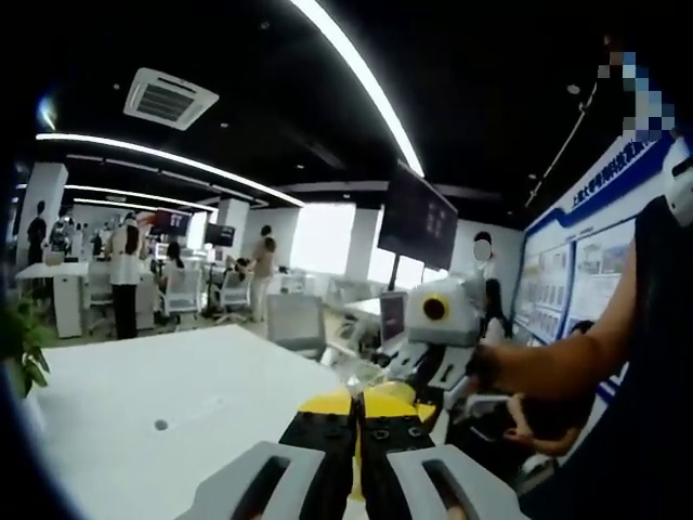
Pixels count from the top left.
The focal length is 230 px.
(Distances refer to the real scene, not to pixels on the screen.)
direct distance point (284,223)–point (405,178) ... 534 cm
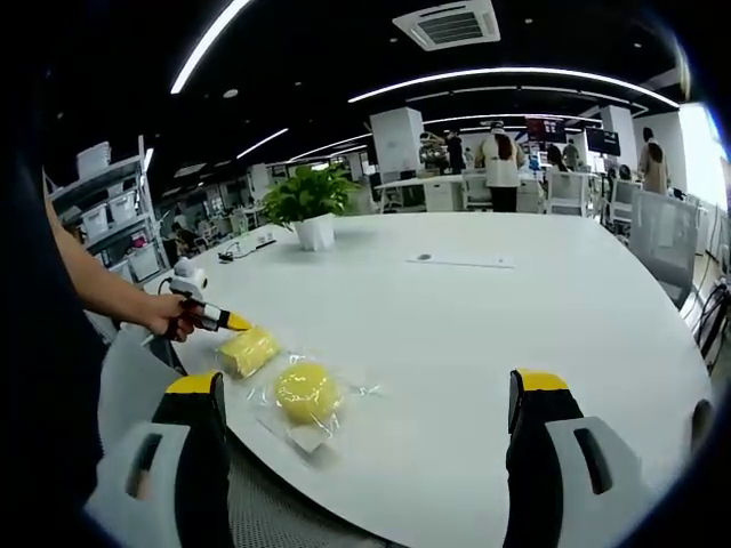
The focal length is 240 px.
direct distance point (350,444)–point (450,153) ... 430 cm
